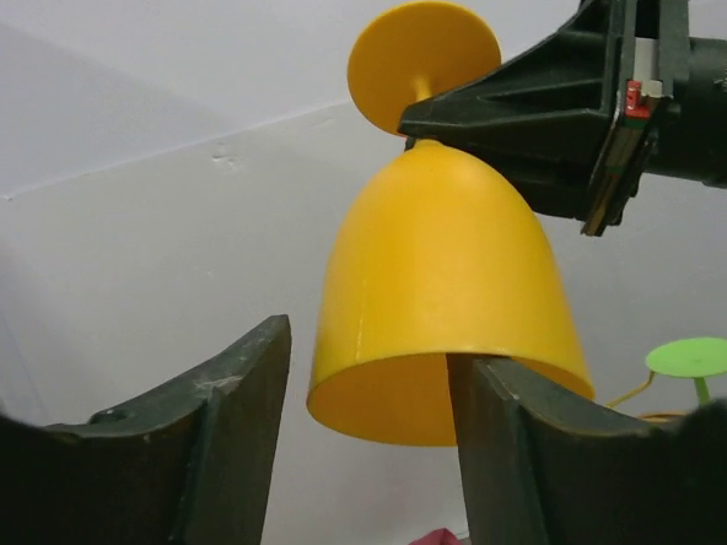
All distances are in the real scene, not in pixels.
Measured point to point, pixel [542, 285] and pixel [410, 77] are 13.3 cm apart.
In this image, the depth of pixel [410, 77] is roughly 22.2 cm.
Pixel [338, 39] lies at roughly 55.0 cm from the camera.
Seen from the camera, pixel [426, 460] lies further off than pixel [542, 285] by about 51.3 cm.
